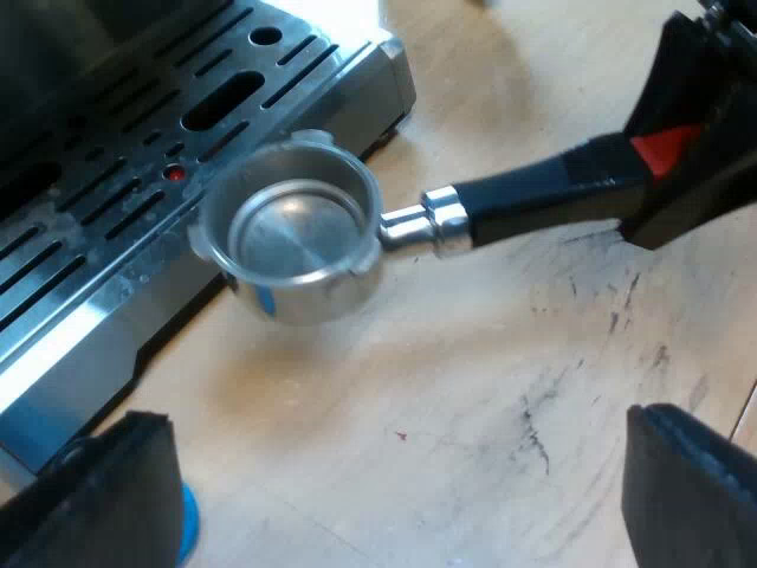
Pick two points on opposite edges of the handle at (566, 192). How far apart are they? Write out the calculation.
Physical size ≈ 6.9 cm
Endpoints: (468, 224), (646, 166)
Apparent size = √((646 − 468)² + (224 − 166)²) = 187 px
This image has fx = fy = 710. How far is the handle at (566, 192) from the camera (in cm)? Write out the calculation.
Depth = focal length × physical size ÷ apparent size = 710 × 6.9 ÷ 187 = 26.2 cm
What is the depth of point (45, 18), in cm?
36.0
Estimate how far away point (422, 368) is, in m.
0.350
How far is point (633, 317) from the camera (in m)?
0.368
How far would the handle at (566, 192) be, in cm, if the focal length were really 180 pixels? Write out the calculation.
Depth = focal length × physical size ÷ apparent size = 180 × 6.9 ÷ 187 = 6.6 cm
